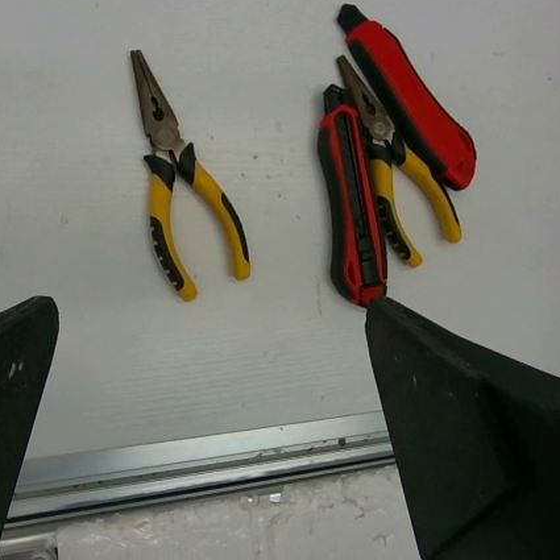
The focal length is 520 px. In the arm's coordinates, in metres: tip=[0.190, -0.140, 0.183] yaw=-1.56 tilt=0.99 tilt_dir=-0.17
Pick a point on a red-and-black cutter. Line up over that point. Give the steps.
Red-and-black cutter: pixel (352, 212)
Spot straight below the gripper: (146, 299)
Gap right in the picture: about 0.141 m
Gap up in the picture: about 0.058 m
Picture right, in the arm's axes = (cos(yaw), sin(yaw)) = (cos(-1.56), sin(-1.56)) = (0.011, -1.000)
Picture up, in the arm's axes = (-sin(yaw), cos(yaw)) = (1.000, 0.011)
Move = gap right * picture right + gap up * picture up = 0.141 * (0.011, -1.000) + 0.058 * (1.000, 0.011) = (0.060, -0.140) m
Goal = tip + move = (0.190, -0.140) + (0.060, -0.140) = (0.250, -0.280) m
Length of the move = sqrt(0.060^2 + (-0.140)^2) = 0.152 m
Lined up before the move (within 0.02 m)? 0.152 >= 0.02, so no
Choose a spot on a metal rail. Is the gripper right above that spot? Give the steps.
Metal rail: pixel (199, 463)
Spot straight below the gripper: (146, 299)
Gap right in the picture: about 0.036 m
Gap up in the picture: about -0.107 m
Picture right, in the arm's axes = (cos(yaw), sin(yaw)) = (cos(-1.56), sin(-1.56)) = (0.011, -1.000)
Picture up, in the arm's axes = (-sin(yaw), cos(yaw)) = (1.000, 0.011)
Move = gap right * picture right + gap up * picture up = 0.036 * (0.011, -1.000) + (-0.107) * (1.000, 0.011) = (-0.107, -0.037) m
Goal = tip + move = (0.190, -0.140) + (-0.107, -0.037) = (0.083, -0.177) m
Length of the move = sqrt((-0.107)^2 + (-0.037)^2) = 0.113 m
Lined up (within 0.02 m)? 0.113 >= 0.02, so no
